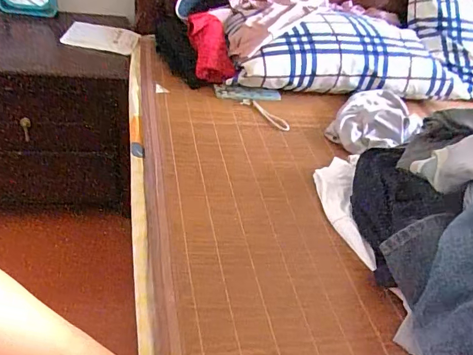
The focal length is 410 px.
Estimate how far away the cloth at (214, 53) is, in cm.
100.0
